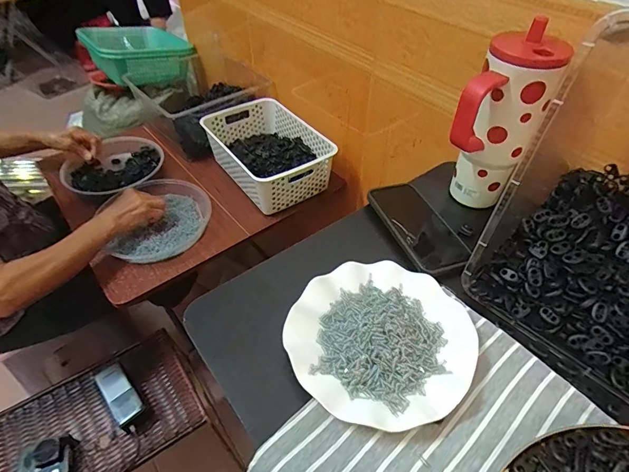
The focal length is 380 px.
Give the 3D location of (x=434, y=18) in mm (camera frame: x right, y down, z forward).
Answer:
(178, -321, 567)

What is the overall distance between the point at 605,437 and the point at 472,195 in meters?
0.318

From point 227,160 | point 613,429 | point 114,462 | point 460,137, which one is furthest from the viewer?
point 227,160

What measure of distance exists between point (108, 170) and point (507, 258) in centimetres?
95.1

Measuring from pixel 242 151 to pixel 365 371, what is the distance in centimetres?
67.6

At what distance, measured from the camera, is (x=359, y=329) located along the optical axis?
0.395m

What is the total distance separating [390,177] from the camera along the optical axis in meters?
0.784

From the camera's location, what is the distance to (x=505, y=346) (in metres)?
0.399

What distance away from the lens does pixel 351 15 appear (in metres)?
0.708

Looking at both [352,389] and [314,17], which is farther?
[314,17]

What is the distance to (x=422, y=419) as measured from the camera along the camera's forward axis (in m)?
0.333

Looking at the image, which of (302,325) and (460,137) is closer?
(302,325)

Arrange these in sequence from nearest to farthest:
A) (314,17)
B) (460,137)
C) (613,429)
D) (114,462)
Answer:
(613,429), (460,137), (114,462), (314,17)

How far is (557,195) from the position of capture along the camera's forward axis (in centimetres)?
44.1

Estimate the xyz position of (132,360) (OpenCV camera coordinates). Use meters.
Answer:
(-0.422, 0.289, 0.887)

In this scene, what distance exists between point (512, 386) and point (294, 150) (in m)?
0.692

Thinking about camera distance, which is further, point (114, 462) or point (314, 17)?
point (314, 17)

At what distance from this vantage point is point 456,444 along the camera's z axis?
1.106 feet

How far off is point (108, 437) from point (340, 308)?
2.031 feet

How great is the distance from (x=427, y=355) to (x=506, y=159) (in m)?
0.271

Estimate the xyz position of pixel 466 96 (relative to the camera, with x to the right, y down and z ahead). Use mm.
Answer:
(170, -156, 428)

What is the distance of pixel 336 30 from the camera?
76.1 centimetres

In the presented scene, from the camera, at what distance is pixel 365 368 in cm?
36.8
